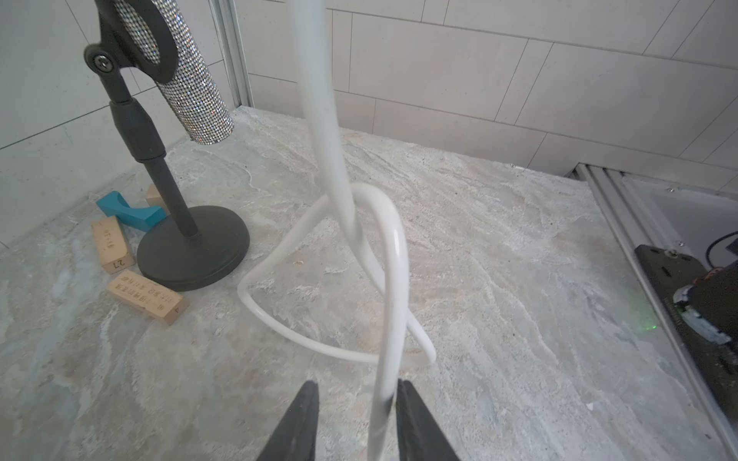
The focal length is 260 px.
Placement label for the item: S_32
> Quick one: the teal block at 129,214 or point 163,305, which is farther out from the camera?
teal block at 129,214
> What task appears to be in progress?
The gripper appears to be grasping or handling a white tubular object.
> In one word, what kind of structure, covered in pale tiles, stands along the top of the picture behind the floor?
Wall
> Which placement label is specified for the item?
S_32
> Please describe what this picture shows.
A gripper is positioned near a bent white tubular object on a marbled grey surface, with wooden blocks, a blue block and a black stand holding a patterned cylinder nearby.
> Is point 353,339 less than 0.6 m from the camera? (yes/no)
Yes
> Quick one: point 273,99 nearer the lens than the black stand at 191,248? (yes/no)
No
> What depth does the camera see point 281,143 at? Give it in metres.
0.472
